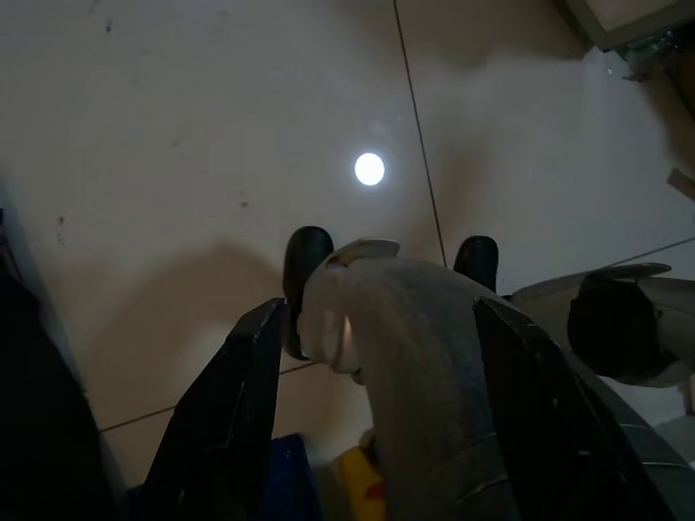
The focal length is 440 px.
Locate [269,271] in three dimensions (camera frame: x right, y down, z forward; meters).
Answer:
(-0.107, 0.014, 0.616)

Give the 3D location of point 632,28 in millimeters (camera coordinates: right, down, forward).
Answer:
(390, -316, 583)

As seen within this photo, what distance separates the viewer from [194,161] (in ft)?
1.91

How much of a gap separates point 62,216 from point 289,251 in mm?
290

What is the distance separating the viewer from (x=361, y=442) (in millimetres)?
650

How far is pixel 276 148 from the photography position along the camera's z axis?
23.75 inches

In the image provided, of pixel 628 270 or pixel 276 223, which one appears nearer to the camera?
pixel 628 270

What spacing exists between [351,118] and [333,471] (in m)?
0.52

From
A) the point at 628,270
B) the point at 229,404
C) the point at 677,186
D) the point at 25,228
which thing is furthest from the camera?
the point at 677,186

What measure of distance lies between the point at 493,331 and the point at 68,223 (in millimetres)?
598

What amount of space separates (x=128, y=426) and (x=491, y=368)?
619 mm

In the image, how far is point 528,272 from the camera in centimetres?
69.3

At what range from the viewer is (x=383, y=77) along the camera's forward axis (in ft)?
2.05

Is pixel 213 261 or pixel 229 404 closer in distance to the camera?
pixel 229 404

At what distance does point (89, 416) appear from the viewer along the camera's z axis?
22.46 inches

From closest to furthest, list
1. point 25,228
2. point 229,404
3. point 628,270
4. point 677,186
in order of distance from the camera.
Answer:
point 229,404
point 628,270
point 25,228
point 677,186

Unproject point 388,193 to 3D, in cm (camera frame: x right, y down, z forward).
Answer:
(6.3, -10.0, 64.0)

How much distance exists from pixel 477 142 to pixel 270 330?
631 mm

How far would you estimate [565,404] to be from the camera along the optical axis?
74mm

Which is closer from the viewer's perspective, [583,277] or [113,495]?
[583,277]

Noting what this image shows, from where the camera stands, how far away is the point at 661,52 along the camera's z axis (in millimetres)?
700

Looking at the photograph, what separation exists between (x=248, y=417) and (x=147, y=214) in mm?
560

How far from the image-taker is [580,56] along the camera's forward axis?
683 millimetres
